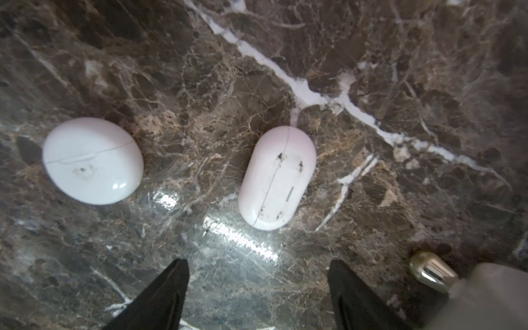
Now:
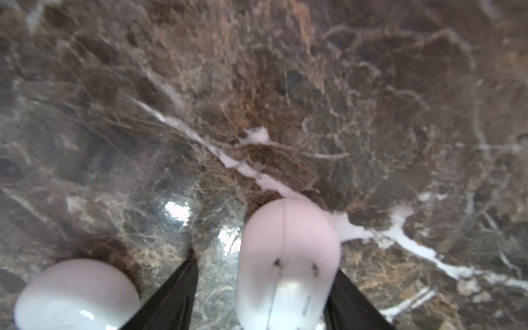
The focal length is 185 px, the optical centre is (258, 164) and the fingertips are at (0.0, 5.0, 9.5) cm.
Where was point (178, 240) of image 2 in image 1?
[176, 106]
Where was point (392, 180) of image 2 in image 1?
[337, 49]
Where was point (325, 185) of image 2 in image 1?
[289, 53]
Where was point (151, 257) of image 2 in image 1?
[154, 123]
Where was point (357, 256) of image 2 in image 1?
[317, 122]
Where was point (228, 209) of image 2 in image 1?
[216, 74]
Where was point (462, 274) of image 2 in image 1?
[396, 140]
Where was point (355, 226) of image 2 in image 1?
[314, 93]
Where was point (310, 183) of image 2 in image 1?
[278, 51]
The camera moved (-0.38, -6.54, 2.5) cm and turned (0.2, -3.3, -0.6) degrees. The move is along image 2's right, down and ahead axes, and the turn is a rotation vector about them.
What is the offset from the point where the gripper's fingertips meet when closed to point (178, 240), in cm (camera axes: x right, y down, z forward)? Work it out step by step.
Same point in image 1: (176, 106)
Lens distortion: small
With the camera's turn undone = (176, 106) rotated by (-0.2, 3.3, 0.6) degrees = (189, 107)
Parallax in y = 107 − 240 = -133 px
Pixels from centre = 107 − 164 = -57 px
Depth = (focal length × move down − pixels from centre × move ahead) / parallax = (185 × (-6.54) − (-57) × 2.5) / (-133) = (-1209.9 − (-142.5)) / (-133) = -1067.4 / (-133) = 8.0 cm
Right of the camera ≈ -3.5 cm
Down from the camera ≈ 3.1 cm
Offset = (right, down, depth) − fingertips = (-3.5, 3.1, 8.0) − (0.0, 5.0, 9.5) = (-3.5, -1.9, -1.5) cm
Between the fingers? no
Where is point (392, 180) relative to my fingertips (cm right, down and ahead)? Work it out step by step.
Same point in image 1: (337, 49)
Lens distortion: small
With the camera's turn undone = (337, 49) rotated by (-0.2, 3.3, 0.6) degrees = (351, 48)
Parallax in y = 48 − 180 = -132 px
Pixels from centre = 48 − 164 = -116 px
Depth = (focal length × move down − pixels from centre × move ahead) / parallax = (185 × (-6.54) − (-116) × 2.5) / (-132) = (-1209.9 − (-290)) / (-132) = -919.9 / (-132) = 7.0 cm
Right of the camera = (x − centre x) × depth / focal length = (392 − 258) × 7.0 / 185 = 5.1 cm
Down from the camera = (y − centre y) × depth / focal length = (180 − 164) × 7.0 / 185 = 0.6 cm
Offset = (right, down, depth) − fingertips = (5.1, 0.6, 7.0) − (0.0, 5.0, 9.5) = (5.1, -4.4, -2.5) cm
Between the fingers? no
